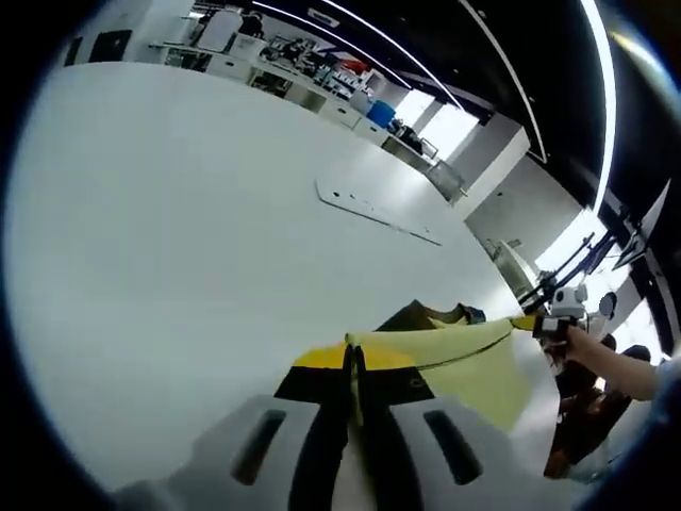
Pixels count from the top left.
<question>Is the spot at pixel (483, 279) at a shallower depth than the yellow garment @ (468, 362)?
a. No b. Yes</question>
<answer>a.</answer>
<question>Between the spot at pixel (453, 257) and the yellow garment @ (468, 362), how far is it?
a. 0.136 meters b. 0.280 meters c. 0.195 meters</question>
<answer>b.</answer>
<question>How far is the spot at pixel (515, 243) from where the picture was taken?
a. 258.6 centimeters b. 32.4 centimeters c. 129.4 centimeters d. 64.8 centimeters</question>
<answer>a.</answer>
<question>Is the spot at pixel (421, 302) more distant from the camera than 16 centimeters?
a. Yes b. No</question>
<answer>a.</answer>
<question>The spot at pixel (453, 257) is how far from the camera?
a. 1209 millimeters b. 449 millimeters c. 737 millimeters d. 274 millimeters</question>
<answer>b.</answer>
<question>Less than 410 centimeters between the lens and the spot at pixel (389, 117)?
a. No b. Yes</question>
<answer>b.</answer>
